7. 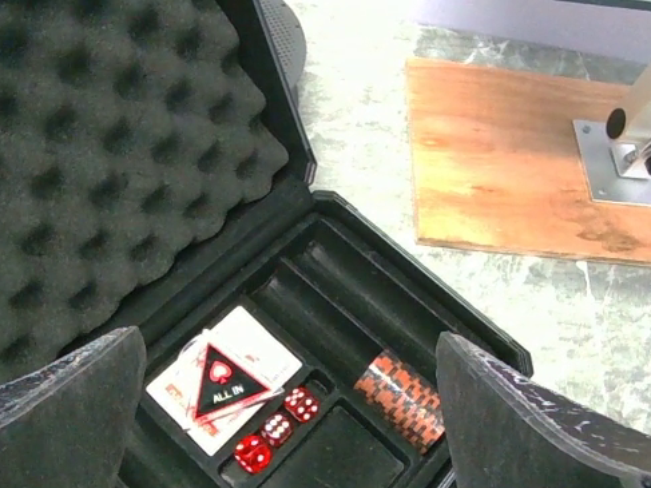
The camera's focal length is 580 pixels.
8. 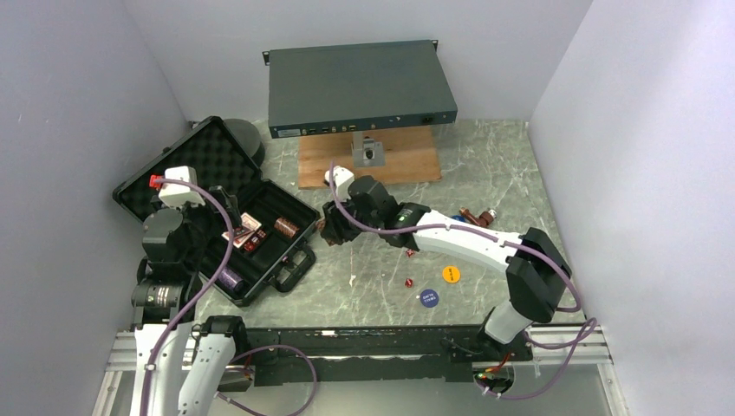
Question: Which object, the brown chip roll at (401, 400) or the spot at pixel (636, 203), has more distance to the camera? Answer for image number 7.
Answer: The spot at pixel (636, 203) is the more distant one.

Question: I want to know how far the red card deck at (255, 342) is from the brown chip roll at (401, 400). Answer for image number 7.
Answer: I get 11.2 cm.

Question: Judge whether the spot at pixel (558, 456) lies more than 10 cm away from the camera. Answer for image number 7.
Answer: No

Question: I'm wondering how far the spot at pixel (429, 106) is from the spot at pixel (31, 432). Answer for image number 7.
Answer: Just about 54.5 cm.

